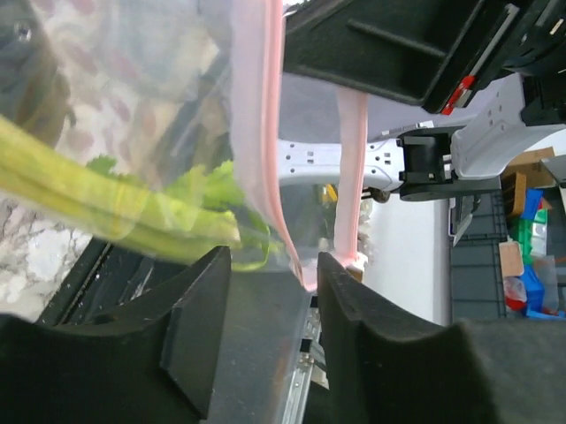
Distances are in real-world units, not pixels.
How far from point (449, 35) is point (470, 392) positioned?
15.5 centimetres

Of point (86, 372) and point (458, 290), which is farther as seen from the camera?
point (458, 290)

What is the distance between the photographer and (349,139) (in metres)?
0.186

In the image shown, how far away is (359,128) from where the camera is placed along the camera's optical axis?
0.181 m

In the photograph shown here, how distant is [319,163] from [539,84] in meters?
0.253

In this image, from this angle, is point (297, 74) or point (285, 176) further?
point (285, 176)

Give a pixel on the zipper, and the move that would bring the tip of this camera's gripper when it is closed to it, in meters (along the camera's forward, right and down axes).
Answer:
(265,132), offset (-0.025, -0.001, -0.049)

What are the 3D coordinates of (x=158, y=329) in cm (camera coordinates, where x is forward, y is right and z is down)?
(7.5, -2.8, 2.5)

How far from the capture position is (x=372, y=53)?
14.9cm

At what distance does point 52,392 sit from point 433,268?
2551 millimetres

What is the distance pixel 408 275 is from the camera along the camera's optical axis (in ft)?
7.976

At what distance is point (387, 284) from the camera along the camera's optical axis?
2.476 metres

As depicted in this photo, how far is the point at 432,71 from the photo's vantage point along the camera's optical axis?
157 mm

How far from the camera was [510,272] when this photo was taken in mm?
2055

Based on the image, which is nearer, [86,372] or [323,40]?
[86,372]

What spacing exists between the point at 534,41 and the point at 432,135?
0.950 ft

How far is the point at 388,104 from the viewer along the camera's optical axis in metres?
0.695

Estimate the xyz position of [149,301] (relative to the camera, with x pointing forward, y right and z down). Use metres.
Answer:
(0.087, -0.035, 0.022)
